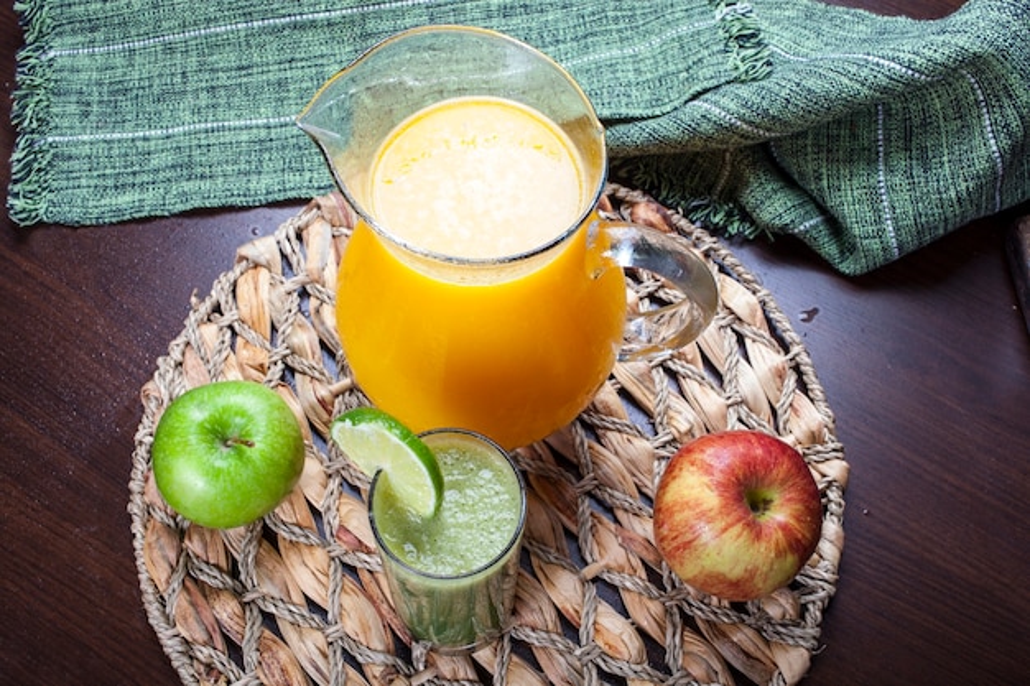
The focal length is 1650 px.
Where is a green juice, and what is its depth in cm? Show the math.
Location: (454, 543)
Edge pixels: (440, 645), (471, 433)
Span in the image = sqrt((471 - 440)**2 + (645 - 433)**2) = 214 px
Physical span ~ 9.5 cm
Distance = focal length * physical span / span in the image = 1650 * 9.5 / 214 = 73.2 cm
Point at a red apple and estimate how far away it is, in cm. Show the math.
Location: (737, 514)
Edge pixels: (711, 594), (762, 433)
Span in the image = sqrt((762 - 711)**2 + (594 - 433)**2) = 169 px
Physical span ~ 7.8 cm
Distance = focal length * physical span / span in the image = 1650 * 7.8 / 169 = 76.2 cm
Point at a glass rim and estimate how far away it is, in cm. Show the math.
Location: (487, 259)
Edge pixels: (461, 25), (510, 262)
Span in the image = sqrt((510 - 461)**2 + (262 - 25)**2) = 242 px
Physical span ~ 10.0 cm
Distance = focal length * physical span / span in the image = 1650 * 10.0 / 242 = 68.2 cm
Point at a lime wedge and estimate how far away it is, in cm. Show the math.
Location: (392, 456)
Edge pixels: (343, 413), (440, 500)
Span in the image = sqrt((440 - 343)**2 + (500 - 413)**2) = 130 px
Physical span ~ 5.5 cm
Distance = focal length * physical span / span in the image = 1650 * 5.5 / 130 = 69.8 cm
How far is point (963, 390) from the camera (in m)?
0.853
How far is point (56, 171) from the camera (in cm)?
89.7
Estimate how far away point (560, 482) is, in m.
0.800
